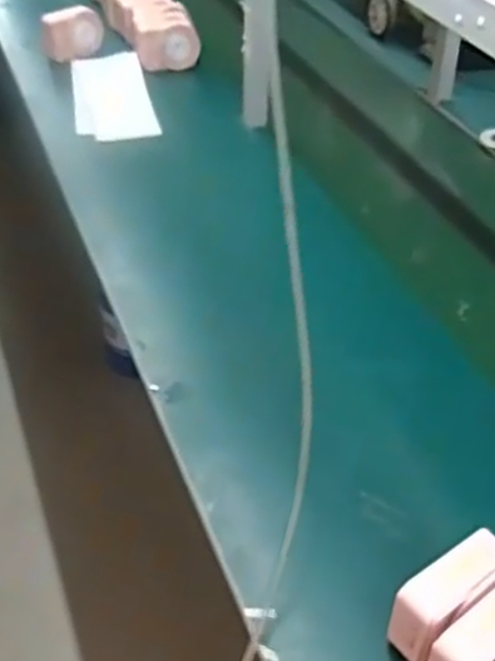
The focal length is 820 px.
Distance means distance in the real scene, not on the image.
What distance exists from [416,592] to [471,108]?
47.41 inches

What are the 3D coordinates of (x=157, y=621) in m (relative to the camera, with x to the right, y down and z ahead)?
(-0.198, 0.639, 1.783)

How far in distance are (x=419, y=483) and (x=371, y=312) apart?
291 mm

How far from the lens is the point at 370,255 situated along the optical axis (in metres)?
1.296

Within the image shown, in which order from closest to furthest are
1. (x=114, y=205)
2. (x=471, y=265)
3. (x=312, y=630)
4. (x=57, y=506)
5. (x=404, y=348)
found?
(x=312, y=630) < (x=404, y=348) < (x=471, y=265) < (x=114, y=205) < (x=57, y=506)

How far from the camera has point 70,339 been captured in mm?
2007

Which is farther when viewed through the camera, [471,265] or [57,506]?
[57,506]

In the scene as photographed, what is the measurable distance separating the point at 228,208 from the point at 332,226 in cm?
31.3

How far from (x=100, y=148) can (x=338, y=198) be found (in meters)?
0.494

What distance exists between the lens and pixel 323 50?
2.108m

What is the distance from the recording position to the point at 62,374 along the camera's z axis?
199.3 centimetres

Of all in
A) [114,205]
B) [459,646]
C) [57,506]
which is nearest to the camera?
[459,646]

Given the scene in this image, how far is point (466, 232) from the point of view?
1.445 m

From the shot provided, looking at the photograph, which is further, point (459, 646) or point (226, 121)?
point (226, 121)

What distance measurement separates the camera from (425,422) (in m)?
1.031

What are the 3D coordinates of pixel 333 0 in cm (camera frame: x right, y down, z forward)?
(21.7, -81.9, 205.4)

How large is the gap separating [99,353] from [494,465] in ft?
3.970

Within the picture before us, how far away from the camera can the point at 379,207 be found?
1438 mm

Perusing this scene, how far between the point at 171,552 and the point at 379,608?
1.043 m

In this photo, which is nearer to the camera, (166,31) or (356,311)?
(356,311)

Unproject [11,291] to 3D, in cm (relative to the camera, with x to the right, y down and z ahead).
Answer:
(-60.2, -9.8, 214.7)

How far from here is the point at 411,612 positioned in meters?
0.739

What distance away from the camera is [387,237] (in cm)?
135.2
